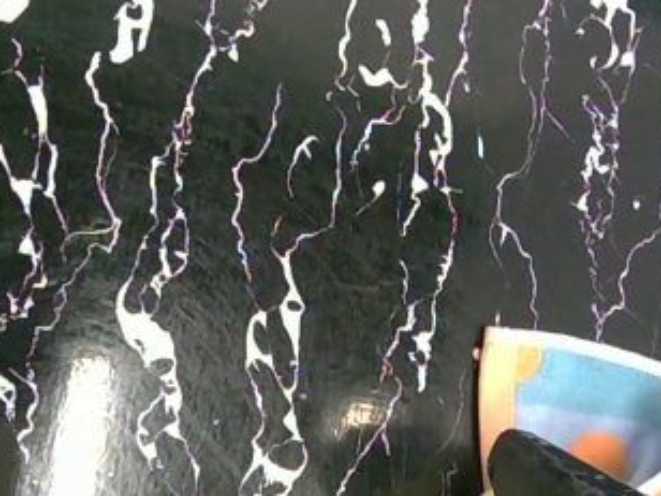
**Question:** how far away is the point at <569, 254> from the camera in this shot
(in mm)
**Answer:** 422 millimetres.

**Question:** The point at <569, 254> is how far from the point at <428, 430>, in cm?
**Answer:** 11.7 centimetres.

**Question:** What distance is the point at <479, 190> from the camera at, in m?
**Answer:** 0.398 metres.

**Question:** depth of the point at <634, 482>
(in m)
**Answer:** 0.419 metres.

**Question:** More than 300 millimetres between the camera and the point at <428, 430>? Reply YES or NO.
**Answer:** YES.

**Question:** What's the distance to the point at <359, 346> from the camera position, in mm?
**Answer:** 360 millimetres.

